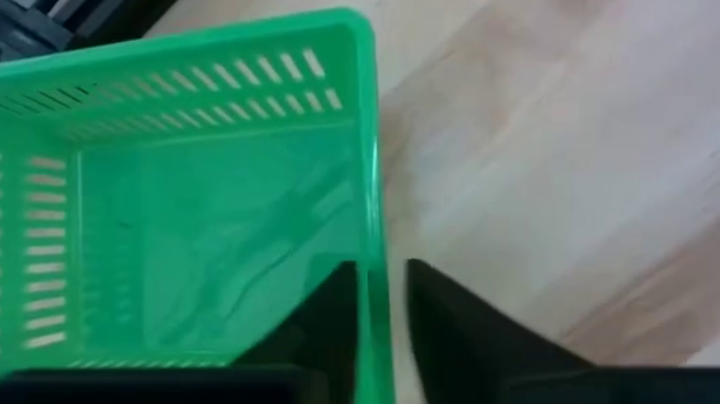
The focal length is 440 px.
point-to-point distance the spot at <705, 156>–the spot at <365, 303> (inches) = 5
greater camera distance (the spot at <230, 178>, the spot at <365, 303>) = spot at <230, 178>
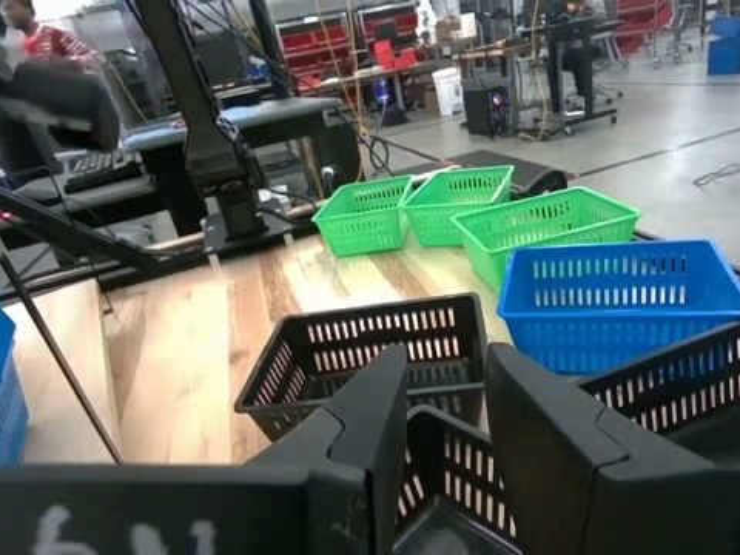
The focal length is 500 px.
point-to-point distance the spot at <511, 392>–the spot at <477, 401> (inches) = 9
greater camera distance (the spot at <511, 392>, the spot at <215, 188>) = spot at <215, 188>
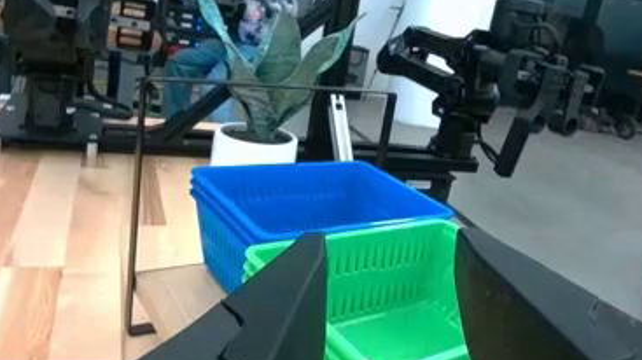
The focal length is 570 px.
point-to-point distance the spot at <7, 13>–the spot at <494, 105> (inches) = 25
greater camera distance (the spot at <425, 79>, the spot at <126, 42>) = spot at <425, 79>
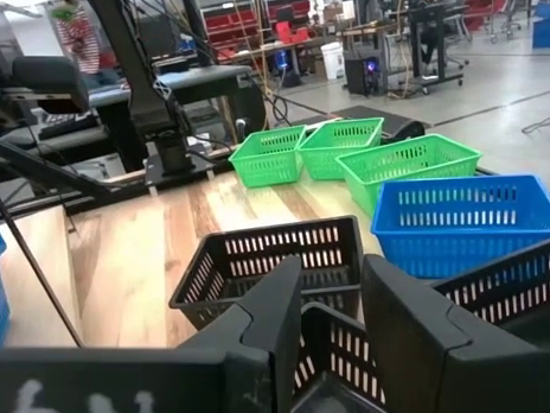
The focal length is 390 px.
point-to-point distance the spot at <266, 191>–the spot at <419, 76> (inches) = 138
greater camera distance (the spot at <436, 213>, the spot at <168, 134>) = spot at <168, 134>
